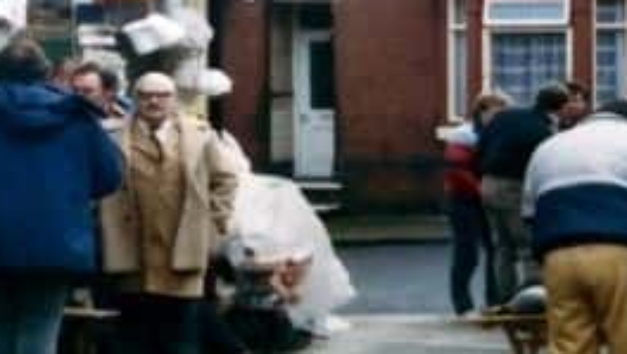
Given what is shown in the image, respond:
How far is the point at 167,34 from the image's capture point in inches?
573

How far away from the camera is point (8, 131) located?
35.7 ft

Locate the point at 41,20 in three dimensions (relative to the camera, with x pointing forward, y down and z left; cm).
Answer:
(1468, -89, 155)

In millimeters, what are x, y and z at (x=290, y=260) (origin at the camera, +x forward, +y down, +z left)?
(14450, 462, 126)

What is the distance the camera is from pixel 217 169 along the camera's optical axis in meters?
12.6

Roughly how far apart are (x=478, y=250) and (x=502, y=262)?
1188 millimetres

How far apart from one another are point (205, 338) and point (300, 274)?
905 mm

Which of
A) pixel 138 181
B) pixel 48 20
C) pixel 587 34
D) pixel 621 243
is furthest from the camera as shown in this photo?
pixel 587 34

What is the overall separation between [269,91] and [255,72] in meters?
0.31

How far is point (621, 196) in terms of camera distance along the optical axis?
32.3 feet

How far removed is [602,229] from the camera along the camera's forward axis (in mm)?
9779

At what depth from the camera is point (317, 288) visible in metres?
14.9

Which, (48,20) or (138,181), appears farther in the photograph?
(48,20)

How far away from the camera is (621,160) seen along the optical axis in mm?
9873

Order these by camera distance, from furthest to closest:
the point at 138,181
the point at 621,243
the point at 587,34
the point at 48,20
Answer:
the point at 587,34 > the point at 48,20 > the point at 138,181 > the point at 621,243

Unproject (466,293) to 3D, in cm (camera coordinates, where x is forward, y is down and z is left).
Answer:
(1779, 79, -104)

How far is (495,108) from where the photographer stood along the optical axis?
17.0 m

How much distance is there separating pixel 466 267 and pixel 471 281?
136cm

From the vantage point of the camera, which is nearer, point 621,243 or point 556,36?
point 621,243

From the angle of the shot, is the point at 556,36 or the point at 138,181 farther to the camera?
the point at 556,36

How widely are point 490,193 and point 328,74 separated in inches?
654

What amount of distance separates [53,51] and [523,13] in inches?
666

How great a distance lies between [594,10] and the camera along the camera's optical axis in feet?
102
